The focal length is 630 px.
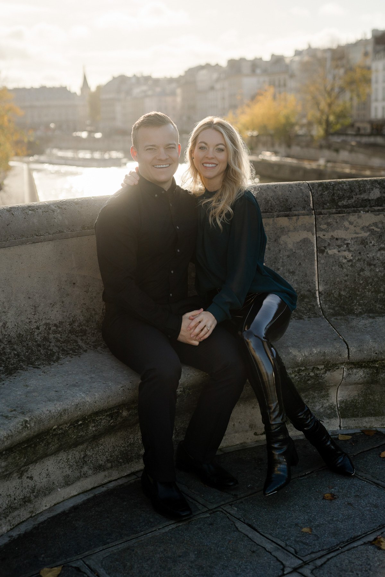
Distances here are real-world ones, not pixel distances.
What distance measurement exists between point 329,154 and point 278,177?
7.10m

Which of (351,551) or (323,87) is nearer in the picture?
(351,551)

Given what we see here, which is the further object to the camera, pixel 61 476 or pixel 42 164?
pixel 42 164

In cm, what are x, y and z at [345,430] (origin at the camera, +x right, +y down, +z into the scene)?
(82, 76, 335)

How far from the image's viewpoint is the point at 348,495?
2.63 meters

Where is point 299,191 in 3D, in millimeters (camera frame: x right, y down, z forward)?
(629, -569, 3682)

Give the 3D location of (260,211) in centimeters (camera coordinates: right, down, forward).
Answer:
(39, -43, 353)

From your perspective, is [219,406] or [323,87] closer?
[219,406]

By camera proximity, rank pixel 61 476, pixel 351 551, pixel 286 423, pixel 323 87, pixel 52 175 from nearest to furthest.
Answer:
pixel 351 551, pixel 61 476, pixel 286 423, pixel 52 175, pixel 323 87

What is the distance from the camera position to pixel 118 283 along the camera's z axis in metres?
2.86

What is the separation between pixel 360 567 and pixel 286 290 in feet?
4.38

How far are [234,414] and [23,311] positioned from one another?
1186mm

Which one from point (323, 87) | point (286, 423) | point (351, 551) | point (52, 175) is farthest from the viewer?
point (323, 87)

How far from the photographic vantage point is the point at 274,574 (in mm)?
2143

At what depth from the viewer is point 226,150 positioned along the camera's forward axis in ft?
10.3

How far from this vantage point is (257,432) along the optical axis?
3.30 meters

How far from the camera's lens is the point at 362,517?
96.5 inches

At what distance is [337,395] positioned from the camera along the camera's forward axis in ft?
11.1

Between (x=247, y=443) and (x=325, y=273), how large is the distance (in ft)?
3.84

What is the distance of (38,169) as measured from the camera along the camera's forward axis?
40.7 metres

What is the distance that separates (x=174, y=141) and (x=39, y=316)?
1092 millimetres

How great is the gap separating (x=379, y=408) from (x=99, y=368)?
1.53 m

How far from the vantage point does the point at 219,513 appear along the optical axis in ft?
8.30
